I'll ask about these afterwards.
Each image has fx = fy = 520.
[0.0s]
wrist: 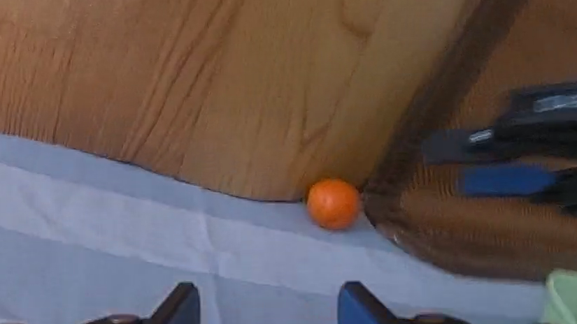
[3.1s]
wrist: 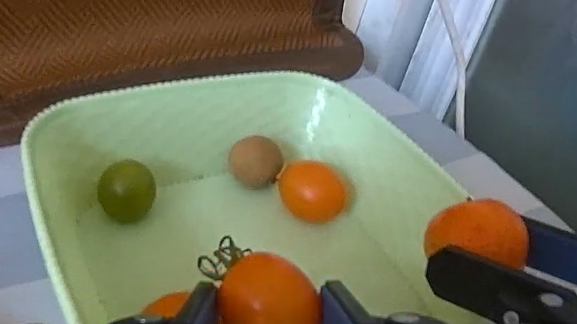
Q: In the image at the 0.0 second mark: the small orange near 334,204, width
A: roughly 4.1 cm
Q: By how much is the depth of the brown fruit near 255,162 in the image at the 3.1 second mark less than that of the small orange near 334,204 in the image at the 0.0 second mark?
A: 10.8 cm
